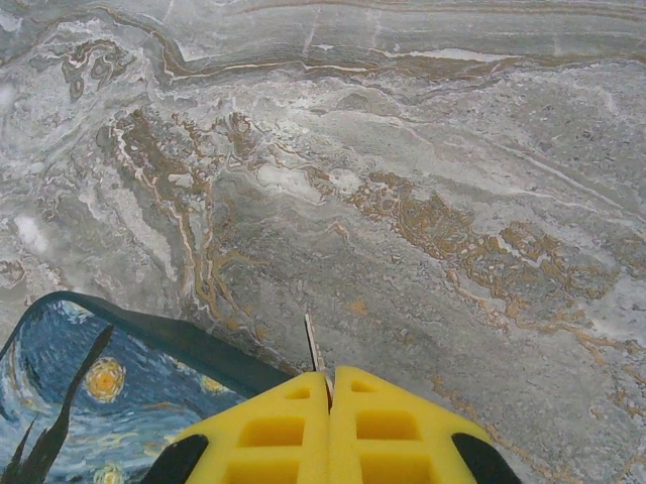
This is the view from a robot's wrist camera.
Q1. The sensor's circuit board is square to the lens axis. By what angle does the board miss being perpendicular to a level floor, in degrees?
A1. 70

